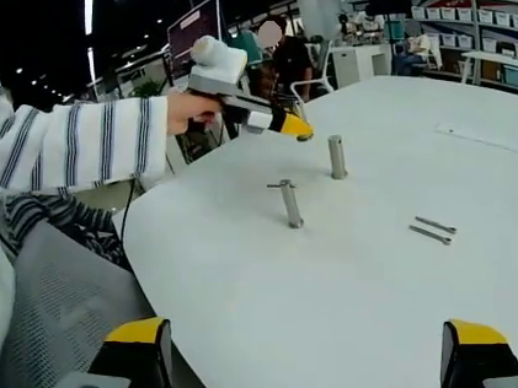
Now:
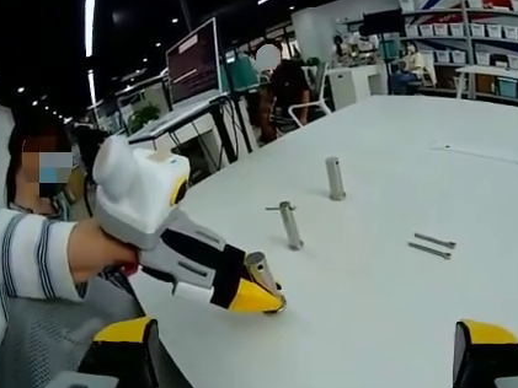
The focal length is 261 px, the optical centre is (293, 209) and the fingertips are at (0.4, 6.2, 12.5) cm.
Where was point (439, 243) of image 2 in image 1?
[439, 228]
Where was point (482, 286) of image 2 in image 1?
[480, 275]
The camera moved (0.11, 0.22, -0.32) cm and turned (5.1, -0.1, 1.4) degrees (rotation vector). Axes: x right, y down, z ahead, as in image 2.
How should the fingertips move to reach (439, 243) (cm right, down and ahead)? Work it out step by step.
Match in image 1: (439, 228)
Lens distortion: too large to triangulate
Estimated depth ≈ 26.5 cm
Right of the camera ≈ 16.7 cm
Down from the camera ≈ 3.9 cm
Offset = (right, down, depth) - fingertips = (16.7, 3.9, 26.5) - (0.4, 6.2, 12.5) = (16.3, -2.3, 14.0) cm
If I closed now, would that point be between the fingertips? no
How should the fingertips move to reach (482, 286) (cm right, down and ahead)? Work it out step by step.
Match in image 1: (480, 275)
Lens distortion: too large to triangulate
Estimated depth ≈ 19.8 cm
Right of the camera ≈ 18.5 cm
Down from the camera ≈ 7.6 cm
Offset = (right, down, depth) - fingertips = (18.5, 7.6, 19.8) - (0.4, 6.2, 12.5) = (18.1, 1.4, 7.3) cm
If I closed now, would that point be between the fingertips? no
